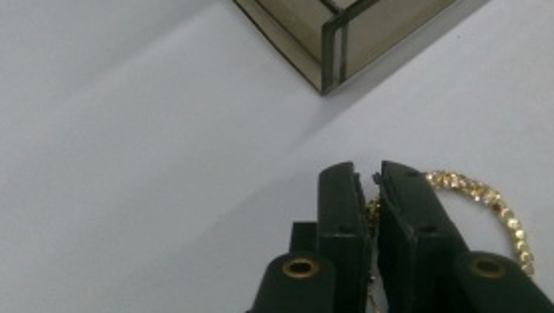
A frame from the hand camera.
Q: Is point (163, 263) further back in the scene than point (71, 29)? Write 1 for yes and 0 for no.
A: 0
Q: Is point (344, 241) further back in the scene than point (334, 73)? Write 1 for yes and 0 for no.
A: 0
Q: Is point (396, 271) further back in the scene than point (101, 71)? Write 1 for yes and 0 for no.
A: 0
